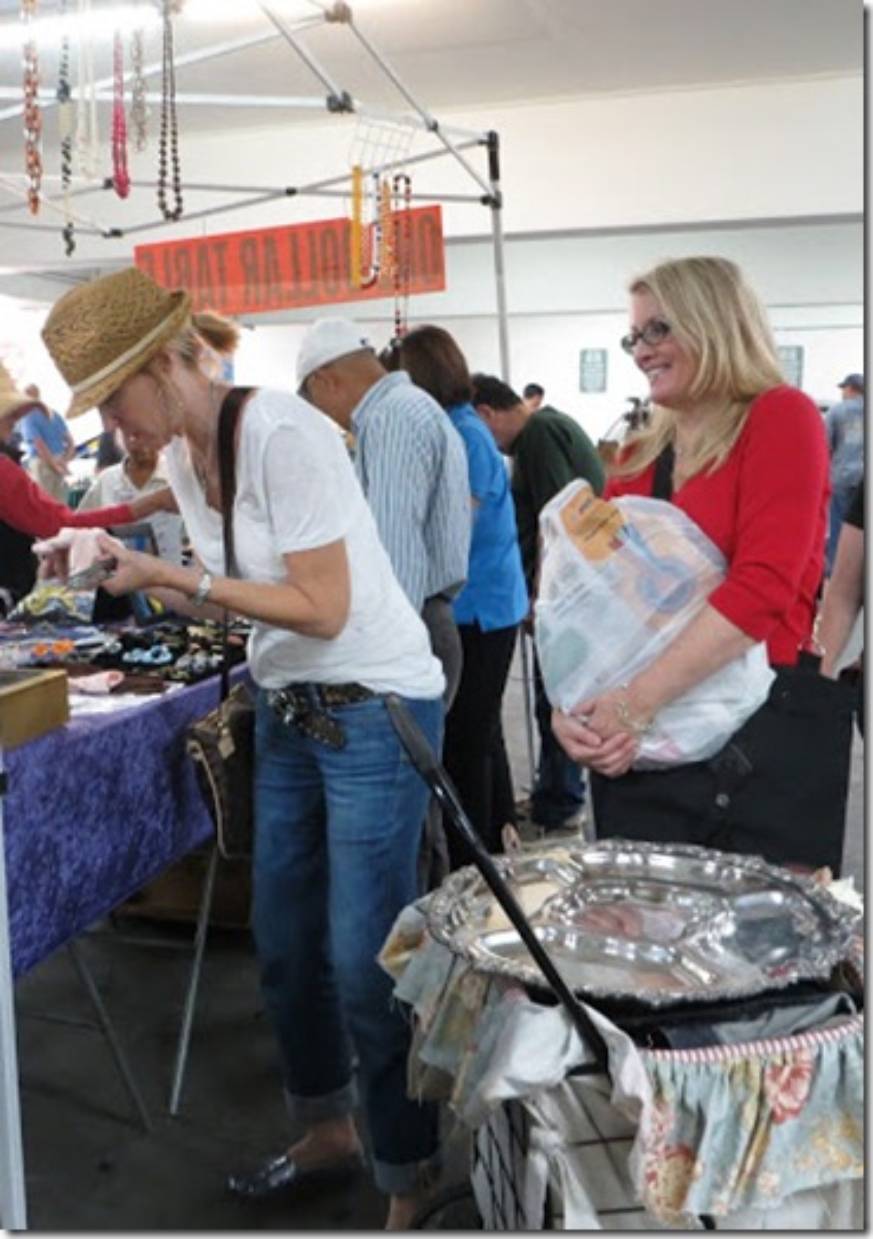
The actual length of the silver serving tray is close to 1.5 feet.
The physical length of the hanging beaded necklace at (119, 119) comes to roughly 1.1 feet.
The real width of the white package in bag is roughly 0.9 feet.
